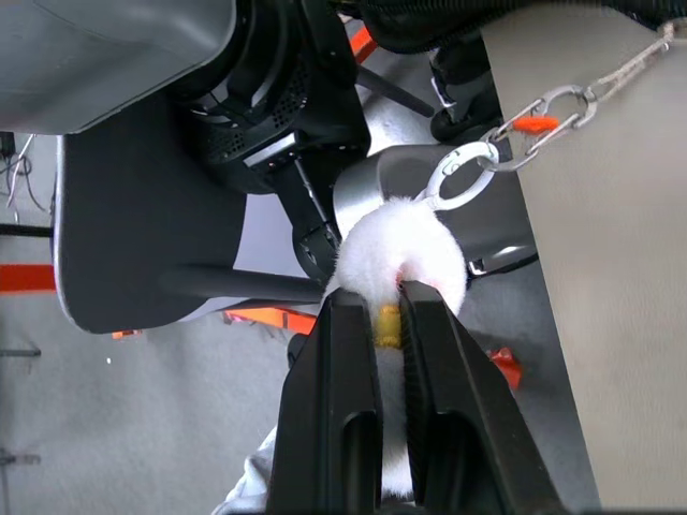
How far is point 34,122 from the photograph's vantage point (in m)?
0.198

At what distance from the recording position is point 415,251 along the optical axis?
0.095 m

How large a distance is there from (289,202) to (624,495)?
26.1 centimetres

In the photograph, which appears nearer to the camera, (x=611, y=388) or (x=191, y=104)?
(x=611, y=388)

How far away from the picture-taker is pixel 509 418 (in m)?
0.063

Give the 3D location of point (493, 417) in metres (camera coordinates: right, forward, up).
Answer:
(0.023, 0.063, -0.024)

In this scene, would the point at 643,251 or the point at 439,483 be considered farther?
the point at 643,251

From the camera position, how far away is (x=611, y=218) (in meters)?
0.130

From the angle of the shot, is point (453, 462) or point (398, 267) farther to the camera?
point (398, 267)

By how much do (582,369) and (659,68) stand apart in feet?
0.303

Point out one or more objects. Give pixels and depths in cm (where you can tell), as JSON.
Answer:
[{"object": "dark chair", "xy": [141, 215]}, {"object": "white plush charm", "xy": [397, 252], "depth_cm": 9.3}]

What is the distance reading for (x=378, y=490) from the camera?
0.065 metres

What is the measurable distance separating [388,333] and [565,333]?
85mm

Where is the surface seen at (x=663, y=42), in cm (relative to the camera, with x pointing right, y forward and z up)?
(9.2, 12.0, 6.1)

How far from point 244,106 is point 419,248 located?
0.227 meters

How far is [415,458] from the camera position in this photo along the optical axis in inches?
2.77

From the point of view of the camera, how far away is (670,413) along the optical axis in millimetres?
126

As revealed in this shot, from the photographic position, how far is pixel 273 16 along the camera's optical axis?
26.0 centimetres
